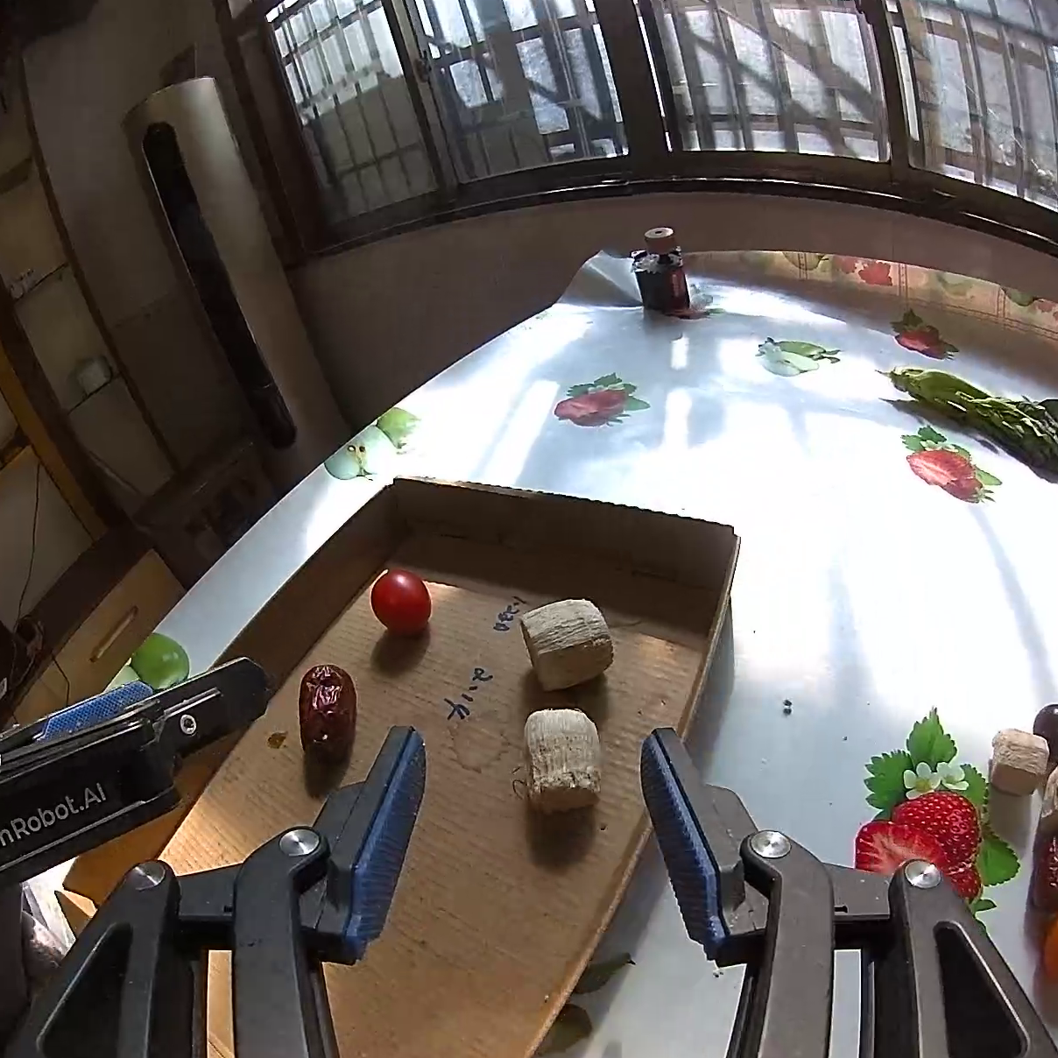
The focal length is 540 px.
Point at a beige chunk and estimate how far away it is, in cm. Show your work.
Pixel: (569, 640)
Edge pixels: (555, 602), (581, 681)
Apparent size = √((581 − 555)² + (681 − 602)²) = 83 px
True size ≈ 3.3 cm
Distance = focal length × true size ÷ apparent size = 540 × 3.3 ÷ 83 = 21.5 cm
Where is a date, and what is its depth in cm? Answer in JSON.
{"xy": [326, 691], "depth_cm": 21.9}
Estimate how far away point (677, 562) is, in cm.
24.1
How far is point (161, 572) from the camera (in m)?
1.42
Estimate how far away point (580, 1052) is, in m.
0.13
